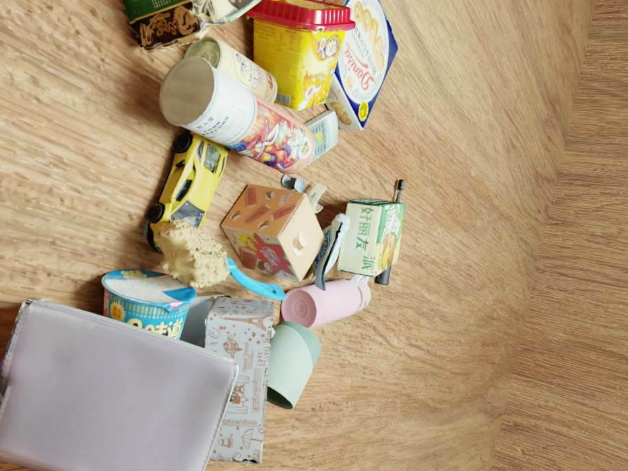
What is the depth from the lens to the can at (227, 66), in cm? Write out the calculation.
Opposite edges: (191, 43), (277, 89)
Real span across the view ≈ 11.4 cm
Span in the image = √((277 - 191)² + (89 - 43)²) = 98 px
Focal length ≈ 620 px
Distance from the camera = focal length × real span / span in the image = 620 × 11.4 / 98 = 72.1 cm
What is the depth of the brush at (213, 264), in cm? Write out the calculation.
Opposite edges: (164, 223), (281, 300)
Real span across the view ≈ 16.6 cm
Span in the image = √((281 - 164)² + (300 - 223)²) = 140 px
Distance from the camera = focal length × real span / span in the image = 620 × 16.6 / 140 = 73.5 cm
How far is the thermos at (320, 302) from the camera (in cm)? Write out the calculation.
Opposite edges: (280, 313), (371, 292)
Real span across the view ≈ 15.1 cm
Span in the image = √((371 - 280)² + (313 - 292)²) = 93 px
Distance from the camera = focal length × real span / span in the image = 620 × 15.1 / 93 = 100.7 cm
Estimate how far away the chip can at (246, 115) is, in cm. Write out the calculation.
Opposite edges: (165, 76), (304, 167)
Real span across the view ≈ 18.7 cm
Span in the image = √((304 - 165)² + (167 - 76)²) = 166 px
Distance from the camera = focal length × real span / span in the image = 620 × 18.7 / 166 = 69.8 cm
